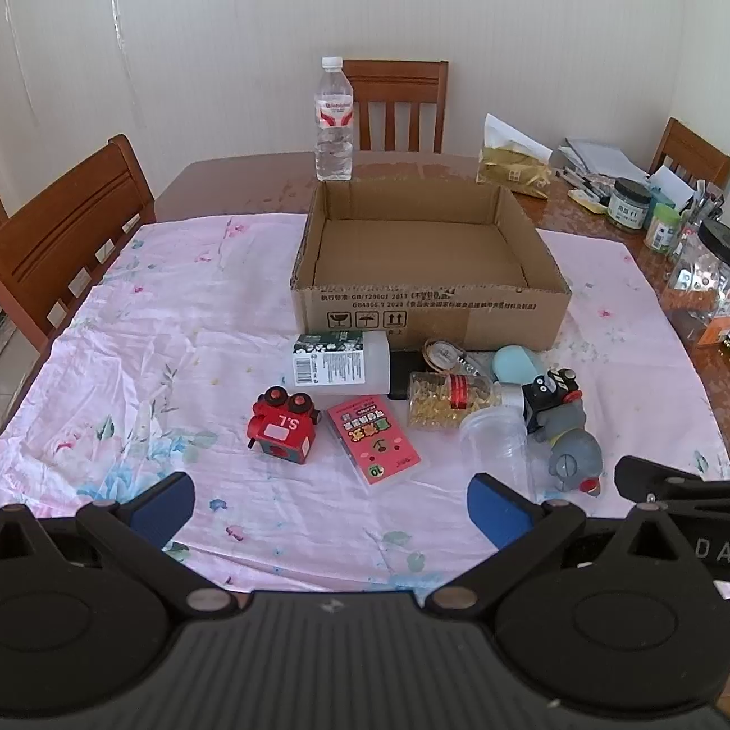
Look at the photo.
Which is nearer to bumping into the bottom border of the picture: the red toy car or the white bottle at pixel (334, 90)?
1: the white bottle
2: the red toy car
2

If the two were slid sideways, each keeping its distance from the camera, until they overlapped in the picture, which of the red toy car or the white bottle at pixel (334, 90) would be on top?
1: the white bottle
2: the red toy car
2

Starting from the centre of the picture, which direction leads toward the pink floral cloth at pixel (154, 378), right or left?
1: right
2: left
2

